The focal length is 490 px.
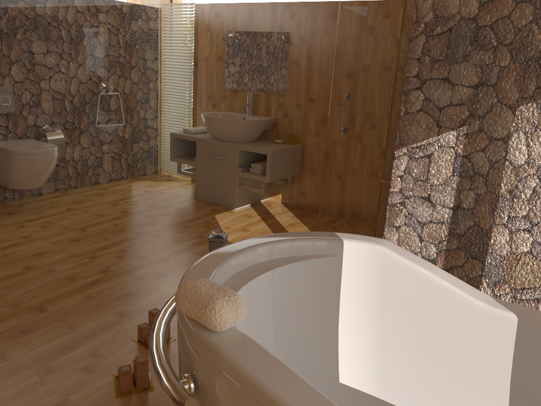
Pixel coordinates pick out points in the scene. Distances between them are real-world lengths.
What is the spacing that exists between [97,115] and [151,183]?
87 cm

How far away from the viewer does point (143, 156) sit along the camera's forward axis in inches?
202

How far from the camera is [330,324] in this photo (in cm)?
164

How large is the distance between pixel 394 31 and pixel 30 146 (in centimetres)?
280

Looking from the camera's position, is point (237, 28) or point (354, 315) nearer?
point (354, 315)

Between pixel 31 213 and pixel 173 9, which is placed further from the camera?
pixel 173 9

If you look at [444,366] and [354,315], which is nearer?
[444,366]

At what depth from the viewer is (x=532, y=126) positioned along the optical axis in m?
2.16

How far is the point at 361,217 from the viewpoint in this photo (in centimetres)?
352

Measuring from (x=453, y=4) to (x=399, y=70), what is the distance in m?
0.38

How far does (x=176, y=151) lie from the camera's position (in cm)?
455

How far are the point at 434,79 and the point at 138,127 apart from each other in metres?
3.40

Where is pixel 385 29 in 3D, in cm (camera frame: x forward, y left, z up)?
(317, -75, 113)

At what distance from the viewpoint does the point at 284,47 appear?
420 centimetres

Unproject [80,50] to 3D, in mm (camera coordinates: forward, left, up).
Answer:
(4267, 1677, 1342)

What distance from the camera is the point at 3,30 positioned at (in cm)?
370

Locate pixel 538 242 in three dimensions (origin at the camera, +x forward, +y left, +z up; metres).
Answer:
(2.24, -1.23, -0.18)

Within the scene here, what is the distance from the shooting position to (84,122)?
4449mm

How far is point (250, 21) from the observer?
4.35 meters

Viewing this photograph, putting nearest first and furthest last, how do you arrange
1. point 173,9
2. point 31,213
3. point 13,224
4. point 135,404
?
1. point 135,404
2. point 13,224
3. point 31,213
4. point 173,9

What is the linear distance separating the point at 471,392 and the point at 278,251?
718 mm

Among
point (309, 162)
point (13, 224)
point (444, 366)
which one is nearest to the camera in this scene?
point (444, 366)

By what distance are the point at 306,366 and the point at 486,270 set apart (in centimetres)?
124
